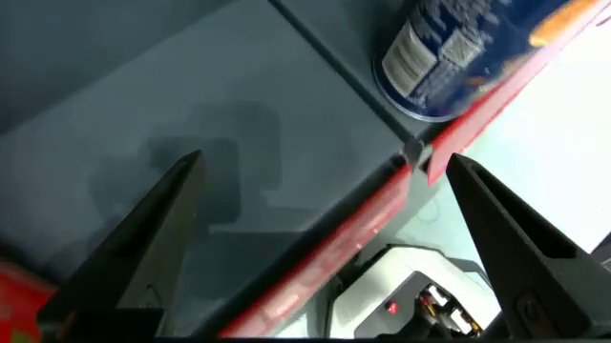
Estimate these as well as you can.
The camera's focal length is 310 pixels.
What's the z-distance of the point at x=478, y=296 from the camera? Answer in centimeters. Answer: 90.8 centimeters
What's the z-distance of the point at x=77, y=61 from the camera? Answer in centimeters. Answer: 17.3 centimeters
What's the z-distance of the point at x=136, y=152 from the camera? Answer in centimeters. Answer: 16.3 centimeters
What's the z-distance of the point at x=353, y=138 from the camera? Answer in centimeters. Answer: 17.8 centimeters
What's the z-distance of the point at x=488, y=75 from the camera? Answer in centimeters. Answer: 14.0 centimeters
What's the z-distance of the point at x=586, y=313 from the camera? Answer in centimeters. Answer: 6.7 centimeters
